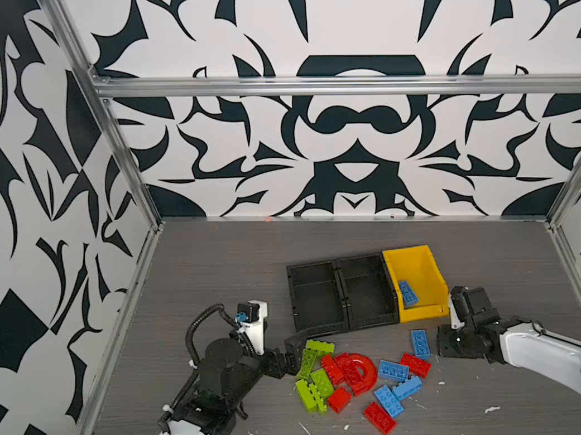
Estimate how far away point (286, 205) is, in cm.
125.0
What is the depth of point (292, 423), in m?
0.870
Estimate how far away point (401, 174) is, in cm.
118.2
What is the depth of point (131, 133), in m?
1.058
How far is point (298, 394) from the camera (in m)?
0.896
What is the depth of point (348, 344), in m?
0.984
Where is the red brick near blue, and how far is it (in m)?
(416, 365), 0.936 m
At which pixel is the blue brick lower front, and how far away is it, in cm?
(385, 395), 89.2 cm
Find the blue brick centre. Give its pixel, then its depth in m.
(387, 370), 0.930 m
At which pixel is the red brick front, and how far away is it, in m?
(374, 413), 0.870 m
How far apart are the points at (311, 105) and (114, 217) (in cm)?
57.3
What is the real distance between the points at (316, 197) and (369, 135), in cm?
25.6
